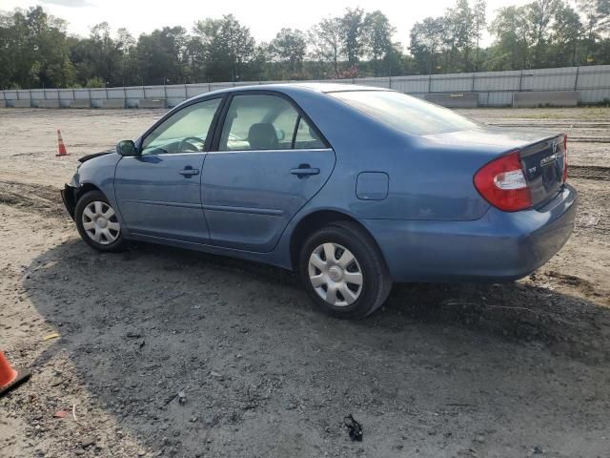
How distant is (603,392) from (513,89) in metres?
31.1

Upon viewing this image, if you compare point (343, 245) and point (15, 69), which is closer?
point (343, 245)

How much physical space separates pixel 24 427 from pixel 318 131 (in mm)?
2582

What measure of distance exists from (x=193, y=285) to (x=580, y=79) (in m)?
29.9

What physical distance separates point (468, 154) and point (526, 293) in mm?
1470

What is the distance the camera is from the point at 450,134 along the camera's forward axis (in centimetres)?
363

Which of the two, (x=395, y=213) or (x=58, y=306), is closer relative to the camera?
(x=395, y=213)

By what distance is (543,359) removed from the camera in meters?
3.10

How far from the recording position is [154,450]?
250cm

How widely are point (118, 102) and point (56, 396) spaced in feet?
149

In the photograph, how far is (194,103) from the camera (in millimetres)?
4590

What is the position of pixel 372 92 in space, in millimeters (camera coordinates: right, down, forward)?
(573, -1167, 4301)

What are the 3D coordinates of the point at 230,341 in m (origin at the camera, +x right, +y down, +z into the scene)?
(-0.52, 0.78, 3.52)

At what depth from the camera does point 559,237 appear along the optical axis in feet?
11.0

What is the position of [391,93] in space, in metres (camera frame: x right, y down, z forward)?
(0.76, -1.20, 4.46)

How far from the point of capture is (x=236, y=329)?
3.68 m

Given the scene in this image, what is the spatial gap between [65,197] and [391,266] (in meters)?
4.12

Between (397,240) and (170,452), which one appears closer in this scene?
(170,452)

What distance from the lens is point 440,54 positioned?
79.2 meters

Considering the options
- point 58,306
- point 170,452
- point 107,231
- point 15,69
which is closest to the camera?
point 170,452

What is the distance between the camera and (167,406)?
2830 mm

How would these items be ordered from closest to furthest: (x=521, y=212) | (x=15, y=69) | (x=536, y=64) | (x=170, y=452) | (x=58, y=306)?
(x=170, y=452) < (x=521, y=212) < (x=58, y=306) < (x=536, y=64) < (x=15, y=69)

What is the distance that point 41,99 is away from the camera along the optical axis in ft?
165
